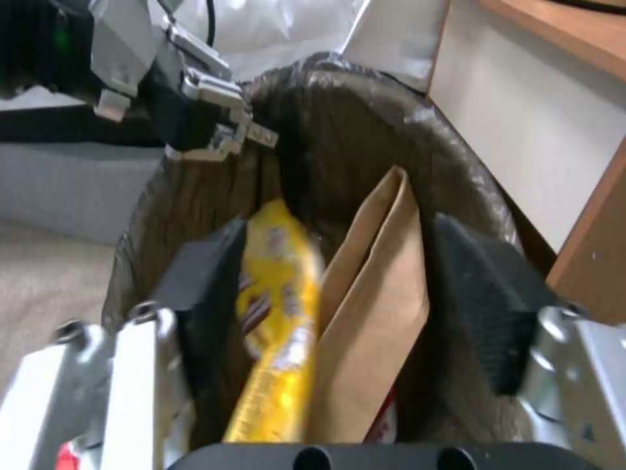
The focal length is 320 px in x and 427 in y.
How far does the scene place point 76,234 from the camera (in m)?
0.669

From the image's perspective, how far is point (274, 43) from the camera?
20.13 inches

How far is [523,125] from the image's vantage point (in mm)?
367

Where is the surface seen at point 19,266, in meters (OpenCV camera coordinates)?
(-0.609, 0.051, 0.648)

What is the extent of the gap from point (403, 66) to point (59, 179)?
2.187ft

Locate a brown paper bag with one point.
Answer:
(375,307)

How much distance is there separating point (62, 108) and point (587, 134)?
0.744 m

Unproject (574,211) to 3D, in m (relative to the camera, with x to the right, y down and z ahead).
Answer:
(0.257, -0.016, 0.314)

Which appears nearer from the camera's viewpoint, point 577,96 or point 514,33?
point 577,96

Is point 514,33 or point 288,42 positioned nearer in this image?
point 514,33

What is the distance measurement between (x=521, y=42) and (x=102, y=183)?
0.699 metres

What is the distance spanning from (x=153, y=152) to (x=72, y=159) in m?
0.139

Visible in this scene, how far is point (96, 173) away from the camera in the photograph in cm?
59.9

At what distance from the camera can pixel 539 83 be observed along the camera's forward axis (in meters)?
0.341

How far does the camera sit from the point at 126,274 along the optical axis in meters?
0.257

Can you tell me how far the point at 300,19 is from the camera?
1.613 feet

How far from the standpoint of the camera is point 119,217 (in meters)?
0.653

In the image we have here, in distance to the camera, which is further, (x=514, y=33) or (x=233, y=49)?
(x=233, y=49)
